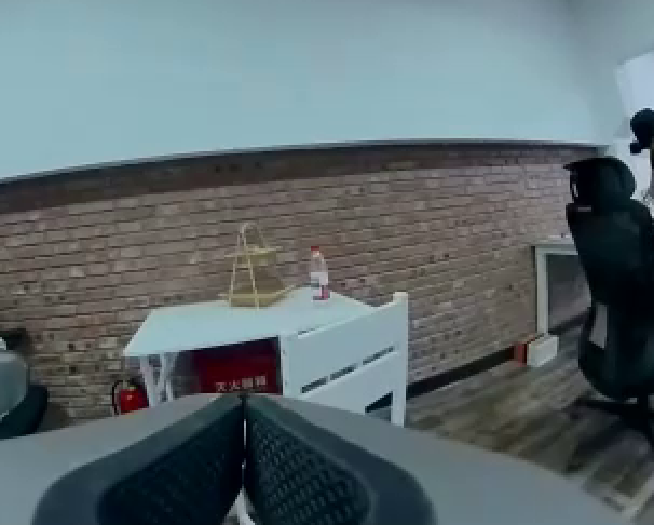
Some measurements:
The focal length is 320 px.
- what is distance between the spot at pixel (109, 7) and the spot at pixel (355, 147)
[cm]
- 143.8cm
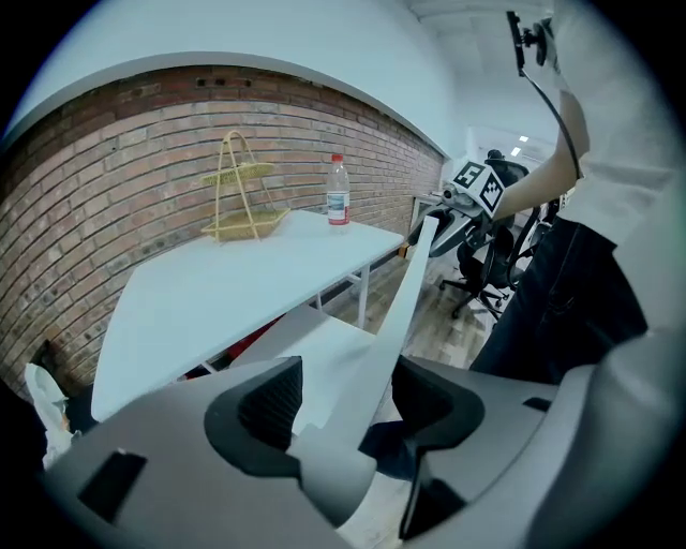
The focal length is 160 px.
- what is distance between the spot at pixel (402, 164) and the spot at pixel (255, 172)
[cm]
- 151.5cm
